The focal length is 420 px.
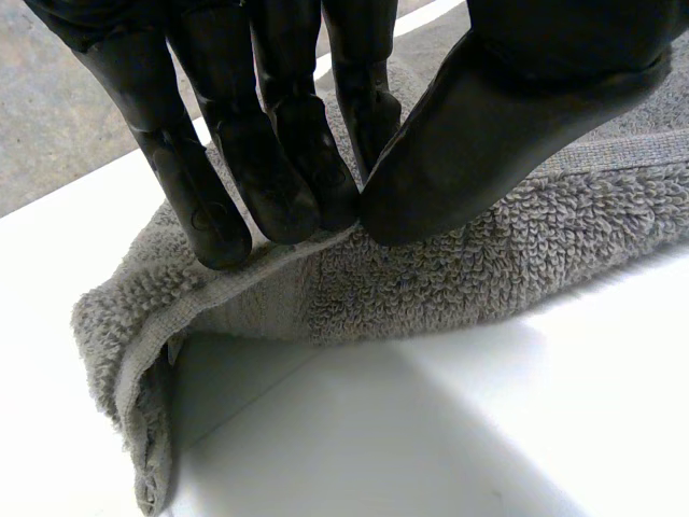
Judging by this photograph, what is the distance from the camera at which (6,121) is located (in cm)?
48.8

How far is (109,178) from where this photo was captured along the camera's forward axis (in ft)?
1.656

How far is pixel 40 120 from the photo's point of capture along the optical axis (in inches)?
19.80

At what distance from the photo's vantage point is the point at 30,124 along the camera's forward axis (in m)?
0.500

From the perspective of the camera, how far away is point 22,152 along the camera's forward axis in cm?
50.5

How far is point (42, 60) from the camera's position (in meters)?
0.485

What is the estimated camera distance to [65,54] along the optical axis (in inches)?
19.43
